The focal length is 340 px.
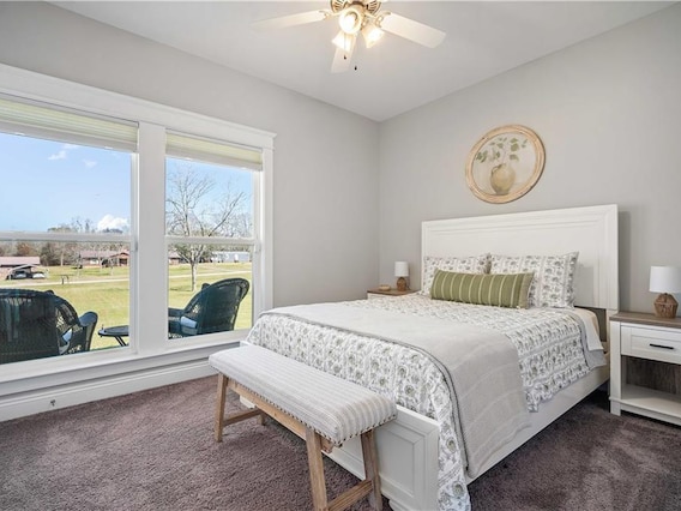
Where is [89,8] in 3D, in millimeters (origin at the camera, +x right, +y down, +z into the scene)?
(-1799, -1761, 2378)

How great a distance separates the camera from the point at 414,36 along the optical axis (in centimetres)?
214

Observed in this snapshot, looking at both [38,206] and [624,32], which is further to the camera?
[624,32]

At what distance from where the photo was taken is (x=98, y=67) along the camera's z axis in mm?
2519

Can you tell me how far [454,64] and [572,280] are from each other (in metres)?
2.14

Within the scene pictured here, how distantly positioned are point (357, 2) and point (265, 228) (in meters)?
2.06

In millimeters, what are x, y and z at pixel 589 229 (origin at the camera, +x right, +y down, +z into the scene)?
(1994, -207, 2870)

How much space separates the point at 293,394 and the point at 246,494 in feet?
1.80

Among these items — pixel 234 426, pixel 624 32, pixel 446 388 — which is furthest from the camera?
pixel 624 32

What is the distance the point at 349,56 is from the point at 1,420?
3.26 meters

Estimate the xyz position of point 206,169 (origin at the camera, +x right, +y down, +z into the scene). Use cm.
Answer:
(-126, -81, 318)

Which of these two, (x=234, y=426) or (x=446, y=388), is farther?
(x=234, y=426)

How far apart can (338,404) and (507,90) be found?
3.41 m

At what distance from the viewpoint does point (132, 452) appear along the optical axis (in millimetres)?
1849

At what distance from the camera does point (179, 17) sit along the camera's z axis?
2.50 meters

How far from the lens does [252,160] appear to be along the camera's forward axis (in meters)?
3.39

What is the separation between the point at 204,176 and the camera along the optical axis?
10.4 feet

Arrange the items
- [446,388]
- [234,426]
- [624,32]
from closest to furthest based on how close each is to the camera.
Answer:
1. [446,388]
2. [234,426]
3. [624,32]

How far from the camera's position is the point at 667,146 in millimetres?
2626

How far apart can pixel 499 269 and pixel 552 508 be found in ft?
6.11

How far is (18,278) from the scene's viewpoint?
7.38 feet

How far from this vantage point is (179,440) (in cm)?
198
